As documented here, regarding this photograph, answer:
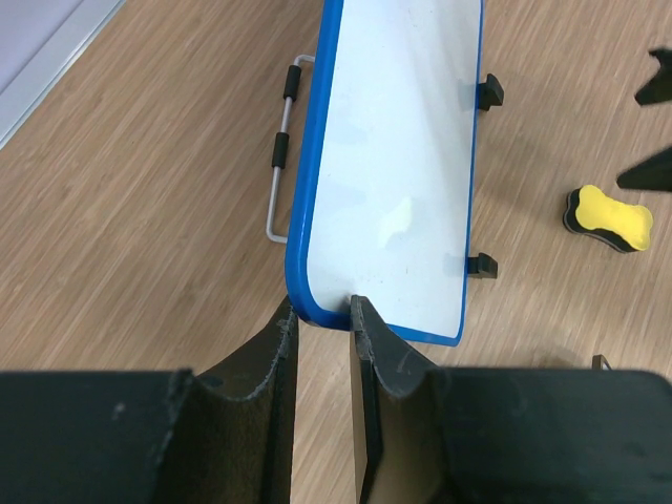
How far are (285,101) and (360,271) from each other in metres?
0.216

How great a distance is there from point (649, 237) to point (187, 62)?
15.83 inches

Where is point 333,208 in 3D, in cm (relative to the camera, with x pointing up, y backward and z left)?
(1.5, -13.6, 0.1)

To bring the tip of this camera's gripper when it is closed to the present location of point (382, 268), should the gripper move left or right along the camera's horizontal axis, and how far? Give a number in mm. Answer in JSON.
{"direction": "right", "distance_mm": 22}

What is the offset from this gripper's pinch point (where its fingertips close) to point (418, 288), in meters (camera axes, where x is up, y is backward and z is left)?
(0.001, -0.063, -0.045)

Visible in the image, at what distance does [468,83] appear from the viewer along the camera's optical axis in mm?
316

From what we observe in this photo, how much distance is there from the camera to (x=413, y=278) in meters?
0.206

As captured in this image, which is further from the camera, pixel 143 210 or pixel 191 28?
pixel 191 28

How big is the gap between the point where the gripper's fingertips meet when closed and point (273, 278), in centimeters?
15.3

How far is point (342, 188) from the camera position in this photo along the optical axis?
5.54 inches

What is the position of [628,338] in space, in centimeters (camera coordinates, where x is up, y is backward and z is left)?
(-7.0, -33.9, -24.3)

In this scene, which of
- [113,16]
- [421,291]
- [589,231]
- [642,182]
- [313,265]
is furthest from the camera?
[589,231]

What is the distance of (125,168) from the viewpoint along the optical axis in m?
0.292

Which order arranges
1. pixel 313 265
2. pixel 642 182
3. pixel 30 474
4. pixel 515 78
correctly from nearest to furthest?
pixel 30 474
pixel 313 265
pixel 642 182
pixel 515 78

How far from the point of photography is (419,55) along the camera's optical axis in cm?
21.4

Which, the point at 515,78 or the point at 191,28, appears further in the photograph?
the point at 515,78

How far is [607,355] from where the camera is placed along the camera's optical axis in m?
0.333

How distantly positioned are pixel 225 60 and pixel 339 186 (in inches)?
9.37

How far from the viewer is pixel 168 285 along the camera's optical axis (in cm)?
28.3

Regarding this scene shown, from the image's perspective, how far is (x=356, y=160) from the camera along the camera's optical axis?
0.490 feet

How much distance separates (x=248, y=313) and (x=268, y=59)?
20.0 cm

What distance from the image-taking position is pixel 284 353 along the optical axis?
0.327ft

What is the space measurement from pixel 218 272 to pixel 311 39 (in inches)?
8.02

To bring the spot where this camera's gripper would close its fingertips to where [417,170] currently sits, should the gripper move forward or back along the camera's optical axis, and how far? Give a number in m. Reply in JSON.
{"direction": "forward", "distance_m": 0.063}

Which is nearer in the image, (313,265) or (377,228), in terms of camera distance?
(313,265)

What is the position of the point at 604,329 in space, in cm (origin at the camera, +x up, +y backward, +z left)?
(-6.2, -33.7, -22.1)

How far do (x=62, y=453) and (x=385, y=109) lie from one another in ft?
0.549
